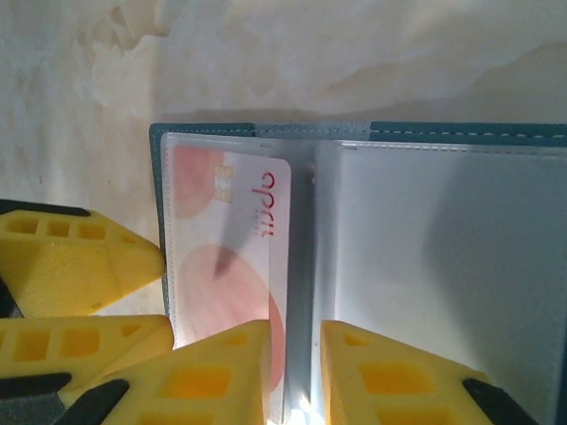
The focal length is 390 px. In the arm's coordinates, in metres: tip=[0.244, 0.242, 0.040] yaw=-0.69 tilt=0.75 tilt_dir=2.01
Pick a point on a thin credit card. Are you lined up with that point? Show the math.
Thin credit card: pixel (227, 200)
Going straight down, the gripper lands at: (355, 301)
Offset right in the picture ≈ -0.039 m
Offset up in the picture ≈ 0.027 m
Picture right, in the arm's axes = (cos(yaw), sin(yaw)) = (cos(-0.69), sin(-0.69)) = (0.771, -0.637)
Picture up, in the arm's axes = (-sin(yaw), cos(yaw)) = (0.637, 0.771)
Move = offset right × picture right + offset up × picture up = -0.039 × (0.771, -0.637) + 0.027 × (0.637, 0.771) = (-0.013, 0.046) m
Goal = tip + move = (0.244, 0.242) + (-0.013, 0.046) = (0.231, 0.288) m
Distance to move = √((-0.013)² + 0.046²) = 0.048 m
Lined up (within 0.02 m)? 0.048 ≥ 0.02, so no
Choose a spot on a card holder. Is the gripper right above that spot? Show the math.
Card holder: pixel (441, 246)
Going straight down, the gripper lands at: (355, 301)
Offset right in the picture ≈ 0.023 m
Offset up in the picture ≈ 0.021 m
Picture right, in the arm's axes = (cos(yaw), sin(yaw)) = (cos(-0.69), sin(-0.69)) = (0.771, -0.637)
Picture up, in the arm's axes = (-sin(yaw), cos(yaw)) = (0.637, 0.771)
Move = offset right × picture right + offset up × picture up = 0.023 × (0.771, -0.637) + 0.021 × (0.637, 0.771) = (0.031, 0.002) m
Goal = tip + move = (0.244, 0.242) + (0.031, 0.002) = (0.275, 0.244) m
Distance to move = √(0.031² + 0.002²) = 0.031 m
Lined up (within 0.02 m)? 0.031 ≥ 0.02, so no
